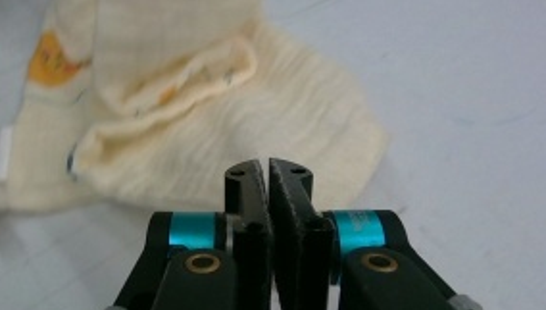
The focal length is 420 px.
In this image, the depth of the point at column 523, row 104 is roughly 23.9 cm.
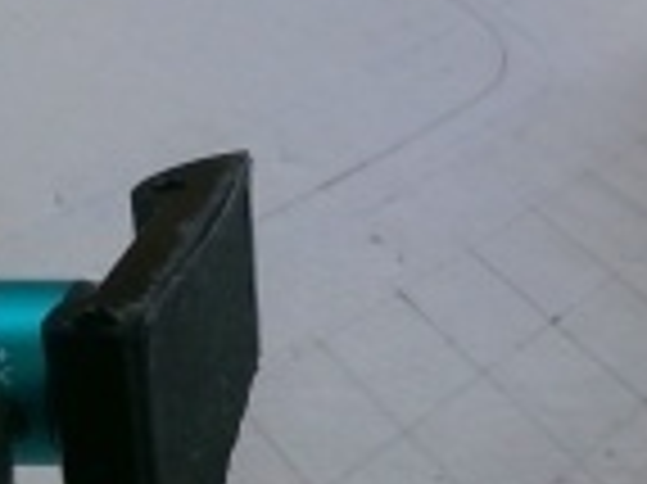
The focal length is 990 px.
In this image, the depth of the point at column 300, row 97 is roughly 23.6 cm.
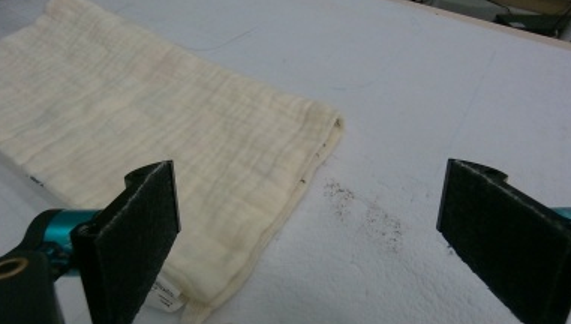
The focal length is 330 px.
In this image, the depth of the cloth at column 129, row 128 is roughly 21.3 cm.
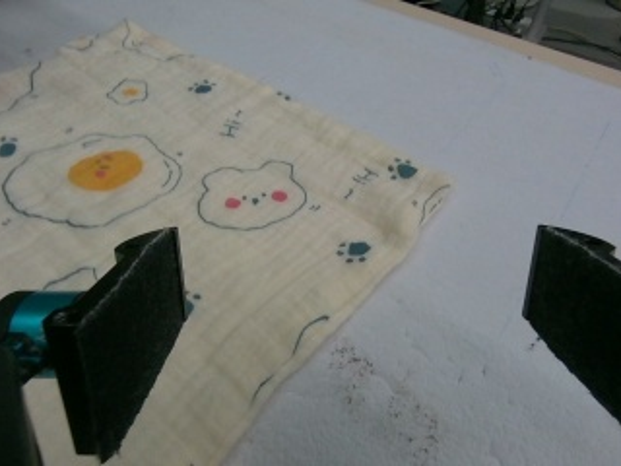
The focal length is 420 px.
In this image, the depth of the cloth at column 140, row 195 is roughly 21.6 cm.
